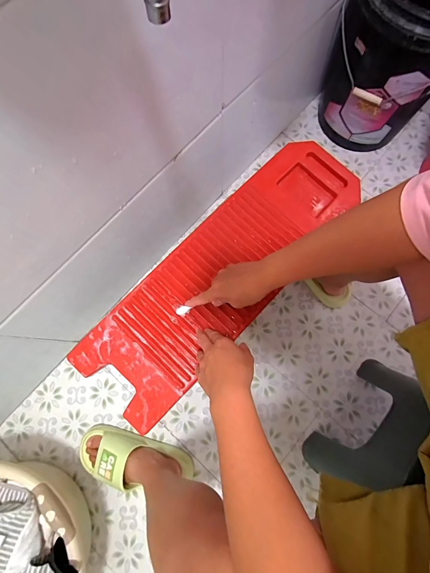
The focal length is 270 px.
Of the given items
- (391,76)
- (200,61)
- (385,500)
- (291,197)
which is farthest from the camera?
(391,76)

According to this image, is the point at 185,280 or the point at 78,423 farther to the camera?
the point at 78,423

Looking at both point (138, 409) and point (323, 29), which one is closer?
point (138, 409)

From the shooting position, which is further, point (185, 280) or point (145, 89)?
point (185, 280)

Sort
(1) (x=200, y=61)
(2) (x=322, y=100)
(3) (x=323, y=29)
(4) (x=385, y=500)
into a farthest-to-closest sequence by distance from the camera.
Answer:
(2) (x=322, y=100) → (3) (x=323, y=29) → (1) (x=200, y=61) → (4) (x=385, y=500)

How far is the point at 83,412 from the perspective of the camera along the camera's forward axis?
704 millimetres

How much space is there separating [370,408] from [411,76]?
2.671 feet

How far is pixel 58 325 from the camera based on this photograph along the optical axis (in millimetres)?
716

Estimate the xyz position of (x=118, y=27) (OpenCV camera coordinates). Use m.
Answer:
(-0.102, -0.273, 0.283)

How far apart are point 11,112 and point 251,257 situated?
0.386m

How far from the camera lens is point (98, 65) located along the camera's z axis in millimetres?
298

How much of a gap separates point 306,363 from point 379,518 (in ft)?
1.346

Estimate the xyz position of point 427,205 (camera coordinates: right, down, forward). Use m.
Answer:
(0.188, -0.072, 0.237)

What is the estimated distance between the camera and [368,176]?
0.870 metres

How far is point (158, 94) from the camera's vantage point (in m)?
0.390

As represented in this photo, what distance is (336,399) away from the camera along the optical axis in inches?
27.64

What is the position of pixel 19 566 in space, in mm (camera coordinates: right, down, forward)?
(-352, 503, 481)

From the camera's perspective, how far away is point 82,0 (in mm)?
247

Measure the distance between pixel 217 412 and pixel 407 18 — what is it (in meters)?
0.815

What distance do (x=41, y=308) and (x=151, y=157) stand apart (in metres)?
0.483

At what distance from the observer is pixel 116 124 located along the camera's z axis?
0.366m

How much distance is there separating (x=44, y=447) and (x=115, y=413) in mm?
191

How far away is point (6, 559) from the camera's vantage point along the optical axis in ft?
1.569
